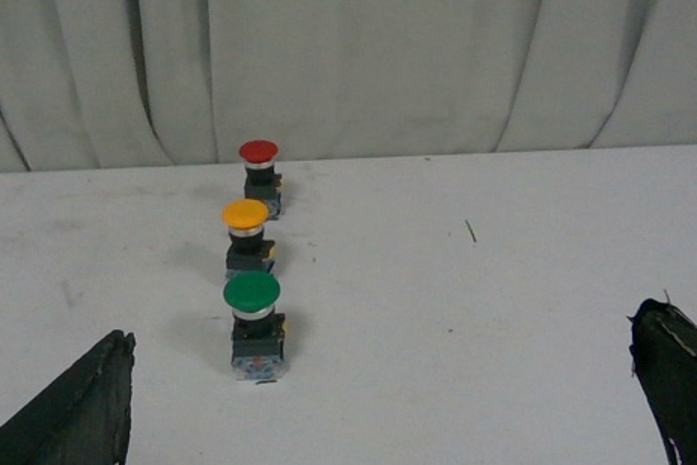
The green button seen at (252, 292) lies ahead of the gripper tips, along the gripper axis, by 0.24 meters.
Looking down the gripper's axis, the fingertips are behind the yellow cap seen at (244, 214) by 0.34 meters.
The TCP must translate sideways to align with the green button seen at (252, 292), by 0.05 meters to the left.
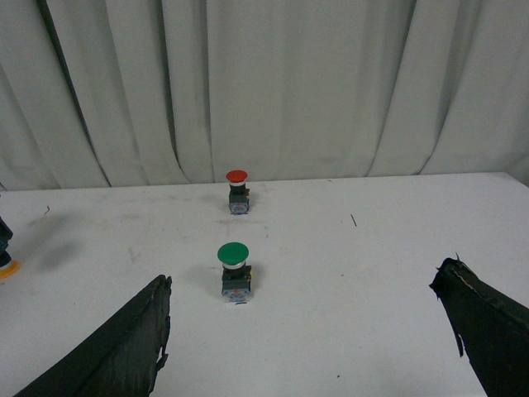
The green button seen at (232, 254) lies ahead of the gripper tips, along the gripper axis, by 0.24 meters.
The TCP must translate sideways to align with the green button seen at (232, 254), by 0.05 meters to the left.
